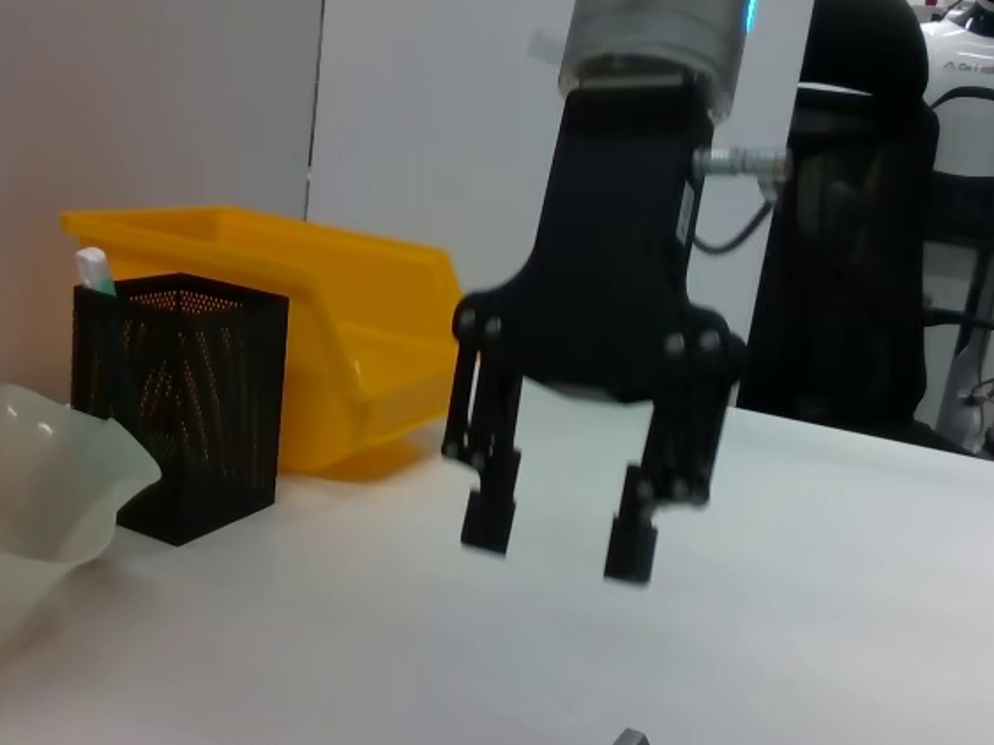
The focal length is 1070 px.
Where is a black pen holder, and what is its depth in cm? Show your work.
Pixel: (180, 405)
Endpoints: (73, 405), (282, 413)
Span in the image = √((282 - 73)² + (413 - 405)²) = 209 px
Real span ≈ 9.7 cm
Distance = focal length × real span / span in the image = 1070 × 9.7 / 209 = 49.7 cm
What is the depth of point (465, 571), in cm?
50.4
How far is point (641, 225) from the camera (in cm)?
32.2
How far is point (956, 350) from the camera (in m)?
2.387
